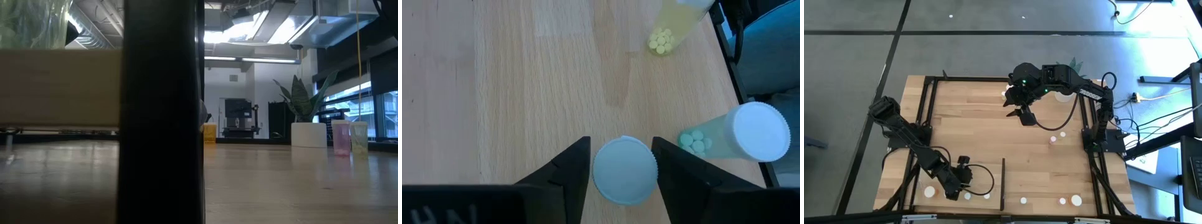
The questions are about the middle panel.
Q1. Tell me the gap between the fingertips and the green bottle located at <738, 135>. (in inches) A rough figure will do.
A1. 2 in

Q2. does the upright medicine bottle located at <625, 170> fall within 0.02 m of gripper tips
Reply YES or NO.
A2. NO

